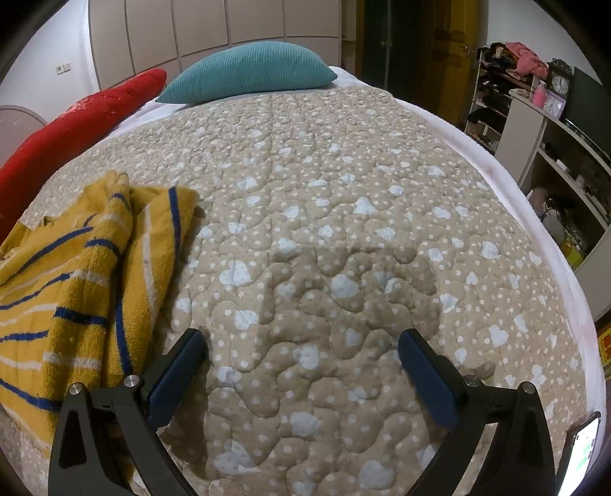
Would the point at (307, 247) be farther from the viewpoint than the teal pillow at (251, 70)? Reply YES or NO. NO
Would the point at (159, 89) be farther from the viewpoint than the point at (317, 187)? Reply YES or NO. YES
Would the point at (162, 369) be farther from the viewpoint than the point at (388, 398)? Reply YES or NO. NO
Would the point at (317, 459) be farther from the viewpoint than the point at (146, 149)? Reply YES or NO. NO
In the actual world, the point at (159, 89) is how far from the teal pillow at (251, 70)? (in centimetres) 68.9 centimeters
